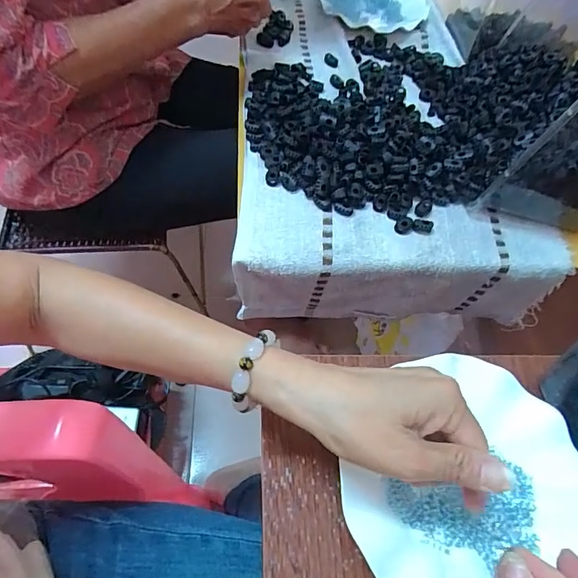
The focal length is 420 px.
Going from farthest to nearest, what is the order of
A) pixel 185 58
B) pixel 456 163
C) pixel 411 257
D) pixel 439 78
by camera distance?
pixel 185 58 → pixel 439 78 → pixel 456 163 → pixel 411 257

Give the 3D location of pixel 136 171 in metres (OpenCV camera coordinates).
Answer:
(-0.200, -0.153, 0.563)

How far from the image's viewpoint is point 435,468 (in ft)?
0.74

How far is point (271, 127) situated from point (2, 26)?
0.27m

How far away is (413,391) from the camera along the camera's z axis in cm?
23.3

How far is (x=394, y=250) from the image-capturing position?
1.520ft

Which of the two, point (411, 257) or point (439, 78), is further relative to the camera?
point (439, 78)

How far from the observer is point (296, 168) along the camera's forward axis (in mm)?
490

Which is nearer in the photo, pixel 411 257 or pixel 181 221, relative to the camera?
pixel 411 257

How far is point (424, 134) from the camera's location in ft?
1.71

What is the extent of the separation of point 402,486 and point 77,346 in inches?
10.00

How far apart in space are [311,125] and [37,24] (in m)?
0.28

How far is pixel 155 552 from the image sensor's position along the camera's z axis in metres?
0.38

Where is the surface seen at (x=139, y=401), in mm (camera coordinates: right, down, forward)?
(-227, 172, 637)

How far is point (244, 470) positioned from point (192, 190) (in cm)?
49.4

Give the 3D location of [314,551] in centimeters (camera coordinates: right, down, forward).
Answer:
(1.8, 18.4, 29.0)

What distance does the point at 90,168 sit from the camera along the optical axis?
1.748ft

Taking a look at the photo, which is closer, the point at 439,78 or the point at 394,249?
the point at 394,249

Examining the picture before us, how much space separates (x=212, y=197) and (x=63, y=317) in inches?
13.46

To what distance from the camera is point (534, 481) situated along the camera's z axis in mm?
315

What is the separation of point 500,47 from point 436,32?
0.14 meters

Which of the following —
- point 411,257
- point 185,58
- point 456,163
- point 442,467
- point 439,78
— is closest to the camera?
point 442,467

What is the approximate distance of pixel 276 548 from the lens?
0.29 metres
